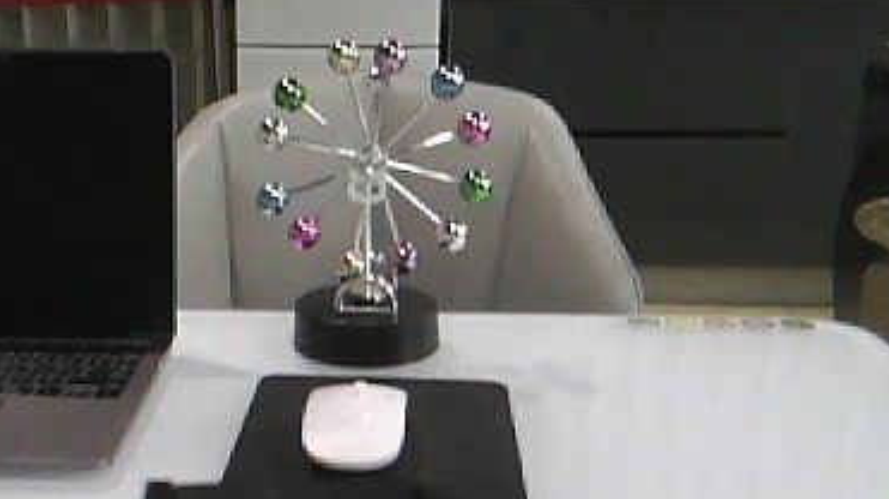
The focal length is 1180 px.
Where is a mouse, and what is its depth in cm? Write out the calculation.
Location: (355, 421)
Edge pixels: (302, 422), (402, 429)
Apparent size = √((402 − 302)² + (429 − 422)²) = 100 px
Real size ≈ 5.6 cm
Depth = focal length × real size / apparent size = 1180 × 5.6 / 100 = 66.1 cm
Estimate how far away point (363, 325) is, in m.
0.81
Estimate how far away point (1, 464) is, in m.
0.65
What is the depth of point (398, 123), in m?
1.12
